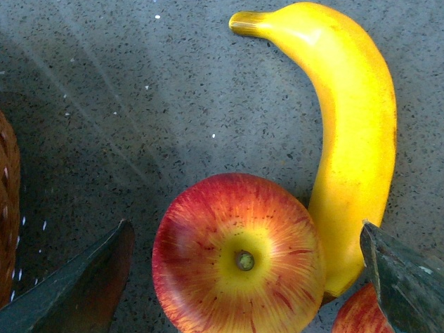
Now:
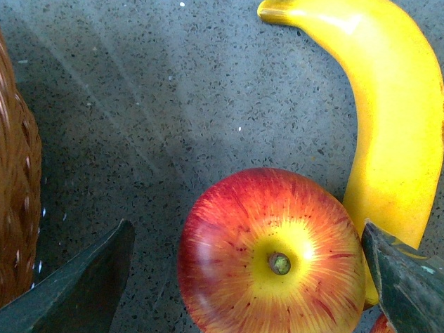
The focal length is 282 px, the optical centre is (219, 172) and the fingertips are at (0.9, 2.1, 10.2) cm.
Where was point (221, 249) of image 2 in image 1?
[190, 248]
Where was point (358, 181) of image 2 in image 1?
[322, 183]
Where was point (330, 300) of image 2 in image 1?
[289, 292]
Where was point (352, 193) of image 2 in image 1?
[317, 194]
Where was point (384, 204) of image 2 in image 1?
[343, 203]
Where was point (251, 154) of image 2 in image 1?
[224, 159]
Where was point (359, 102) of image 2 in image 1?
[324, 109]
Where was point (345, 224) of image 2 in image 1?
[304, 223]
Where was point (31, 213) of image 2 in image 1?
[10, 221]
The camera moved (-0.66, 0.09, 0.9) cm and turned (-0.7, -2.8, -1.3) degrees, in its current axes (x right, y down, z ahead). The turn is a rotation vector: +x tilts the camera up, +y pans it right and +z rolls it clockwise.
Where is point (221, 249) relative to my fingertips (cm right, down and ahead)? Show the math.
Same point in image 1: (190, 248)
Lens distortion: small
Without the rotation = (190, 248) rotated by (0.7, 2.8, 1.3) degrees = (202, 244)
Disparity in x = 202 - 221 = -19 px
Pixels from centre = 202 - 219 = -17 px
Depth = (focal length * move right - pixels from centre * move ahead) / disparity = (282 * (-0.66) - (-17) * 0.9) / (-19) = (-186.12 - (-15.3)) / (-19) = -170.82 / (-19) = 9.0 cm
Right of the camera = (x - centre x) * depth / focal length = (221 - 219) * 9.0 / 282 = 0.1 cm
Down from the camera = (y - centre y) * depth / focal length = (249 - 172) * 9.0 / 282 = 2.5 cm
From the fingertips = (right, down, depth) - fingertips = (0.1, 2.5, 9.0) - (0.9, 2.1, 10.2) = (-0.8, 0.4, -1.2) cm
Would closing now pinch that exact spot? yes
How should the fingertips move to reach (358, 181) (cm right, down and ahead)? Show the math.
Same point in image 1: (322, 183)
Lens distortion: small, but there's too little parallax to triangulate reliably
Depth ~ 13.6 cm
Right of the camera = (x - centre x) * depth / focal length = (358 - 219) * 13.6 / 282 = 6.7 cm
Down from the camera = (y - centre y) * depth / focal length = (181 - 172) * 13.6 / 282 = 0.4 cm
From the fingertips = (right, down, depth) - fingertips = (6.7, 0.4, 13.6) - (0.9, 2.1, 10.2) = (5.8, -1.7, 3.4) cm
Would closing now pinch that exact spot? no
